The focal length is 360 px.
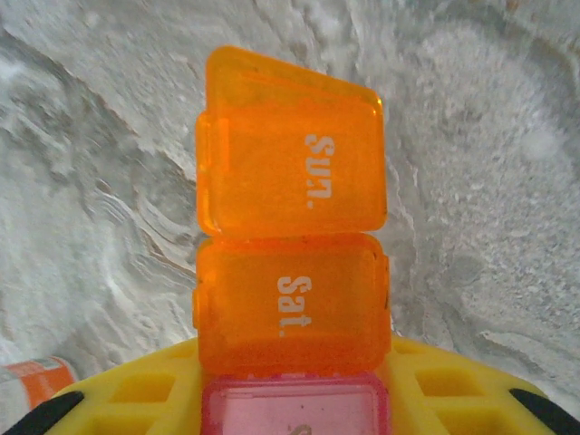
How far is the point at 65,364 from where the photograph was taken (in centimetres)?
18.9

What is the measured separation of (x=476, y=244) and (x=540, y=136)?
0.048 meters

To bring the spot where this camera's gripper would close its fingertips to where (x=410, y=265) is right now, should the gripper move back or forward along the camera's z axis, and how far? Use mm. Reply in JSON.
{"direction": "forward", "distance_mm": 49}

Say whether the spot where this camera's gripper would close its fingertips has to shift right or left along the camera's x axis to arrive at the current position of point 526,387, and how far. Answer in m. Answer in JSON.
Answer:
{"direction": "right", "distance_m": 0.041}

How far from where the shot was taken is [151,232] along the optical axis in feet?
0.614

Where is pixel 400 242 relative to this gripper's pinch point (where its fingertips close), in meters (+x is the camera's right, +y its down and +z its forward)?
(0.044, -0.025, 0.052)

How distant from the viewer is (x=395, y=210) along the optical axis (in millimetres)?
148

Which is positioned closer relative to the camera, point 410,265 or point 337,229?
point 337,229

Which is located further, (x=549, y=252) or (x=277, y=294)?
(x=549, y=252)

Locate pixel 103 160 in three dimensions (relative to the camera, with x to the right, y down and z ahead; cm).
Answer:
(-11.0, -3.3, 20.6)

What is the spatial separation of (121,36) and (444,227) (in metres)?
0.215

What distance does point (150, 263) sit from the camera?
0.605 ft

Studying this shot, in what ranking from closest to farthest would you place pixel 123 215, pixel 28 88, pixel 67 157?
pixel 123 215, pixel 67 157, pixel 28 88

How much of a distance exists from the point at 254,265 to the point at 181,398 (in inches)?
1.06

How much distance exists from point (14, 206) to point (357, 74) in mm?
226

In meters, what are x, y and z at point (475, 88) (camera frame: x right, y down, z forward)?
(0.076, -0.053, 0.144)

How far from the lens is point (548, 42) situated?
13.8 centimetres

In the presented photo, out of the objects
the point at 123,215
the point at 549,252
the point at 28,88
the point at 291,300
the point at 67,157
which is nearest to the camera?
the point at 291,300

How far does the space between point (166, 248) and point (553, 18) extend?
0.198 m

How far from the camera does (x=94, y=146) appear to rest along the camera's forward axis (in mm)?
210

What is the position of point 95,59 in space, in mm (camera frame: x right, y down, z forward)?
(-123, -100, 221)

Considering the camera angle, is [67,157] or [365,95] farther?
[67,157]

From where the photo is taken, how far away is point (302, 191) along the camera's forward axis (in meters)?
0.071

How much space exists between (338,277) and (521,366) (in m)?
0.100

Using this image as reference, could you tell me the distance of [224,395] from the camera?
71 millimetres

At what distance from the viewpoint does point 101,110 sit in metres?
0.212

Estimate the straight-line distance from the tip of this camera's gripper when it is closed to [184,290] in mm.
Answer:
98
